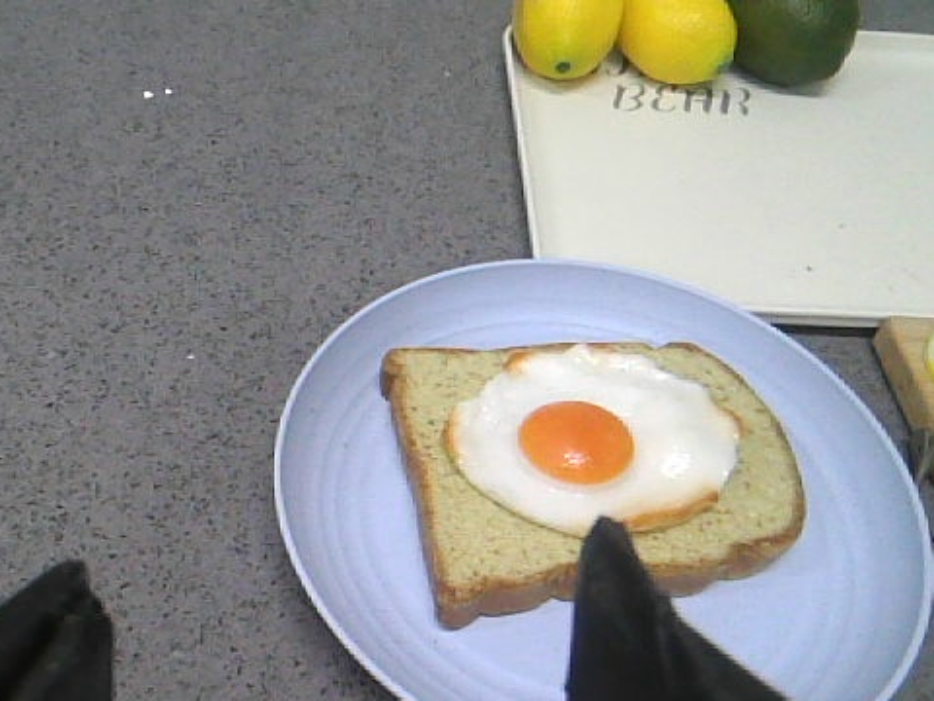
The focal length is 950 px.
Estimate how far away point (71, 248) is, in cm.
45.2
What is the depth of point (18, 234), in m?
0.457
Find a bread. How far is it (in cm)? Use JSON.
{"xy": [497, 563], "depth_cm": 31.7}
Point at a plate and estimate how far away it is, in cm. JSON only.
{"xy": [829, 624], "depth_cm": 32.7}
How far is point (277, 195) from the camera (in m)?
0.486
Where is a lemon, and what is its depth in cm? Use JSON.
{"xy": [565, 37], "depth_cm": 52.8}
